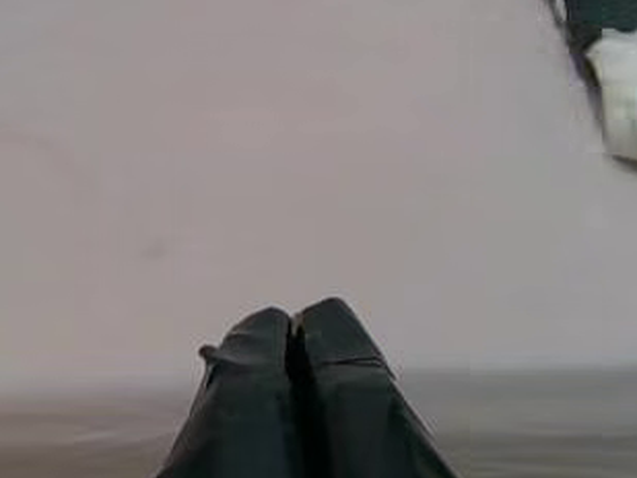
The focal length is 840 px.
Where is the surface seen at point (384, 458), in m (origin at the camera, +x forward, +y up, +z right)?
(0.073, -0.019, 0.005)

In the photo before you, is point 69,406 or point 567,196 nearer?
point 69,406

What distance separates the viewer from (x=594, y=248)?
0.56 meters

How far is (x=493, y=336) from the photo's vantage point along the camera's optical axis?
1.687 ft

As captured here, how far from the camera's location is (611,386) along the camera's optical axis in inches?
19.70

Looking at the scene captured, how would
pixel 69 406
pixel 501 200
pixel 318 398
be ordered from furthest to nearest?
pixel 501 200
pixel 69 406
pixel 318 398

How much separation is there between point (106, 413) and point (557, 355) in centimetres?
26.6

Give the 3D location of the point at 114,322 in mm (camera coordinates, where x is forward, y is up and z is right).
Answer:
(523, -53, -130)

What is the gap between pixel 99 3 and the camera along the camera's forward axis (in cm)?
81.4

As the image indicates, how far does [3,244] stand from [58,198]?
2.25 inches

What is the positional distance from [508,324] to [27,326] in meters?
0.30

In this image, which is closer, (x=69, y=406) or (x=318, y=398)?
(x=318, y=398)

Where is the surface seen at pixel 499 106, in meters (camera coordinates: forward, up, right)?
(0.670, 0.102, 0.137)

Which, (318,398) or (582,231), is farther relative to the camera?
(582,231)

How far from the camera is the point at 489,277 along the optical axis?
1.795 feet

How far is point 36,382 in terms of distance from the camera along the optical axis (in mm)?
493

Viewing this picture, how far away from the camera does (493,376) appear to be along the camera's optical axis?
49.9cm

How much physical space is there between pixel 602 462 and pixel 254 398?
0.49m

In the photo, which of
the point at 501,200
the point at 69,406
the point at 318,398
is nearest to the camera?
the point at 318,398

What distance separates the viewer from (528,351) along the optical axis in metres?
0.51

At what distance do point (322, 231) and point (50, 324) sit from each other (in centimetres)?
19.3

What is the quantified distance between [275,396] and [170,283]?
0.48 m

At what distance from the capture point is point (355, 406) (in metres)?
0.08
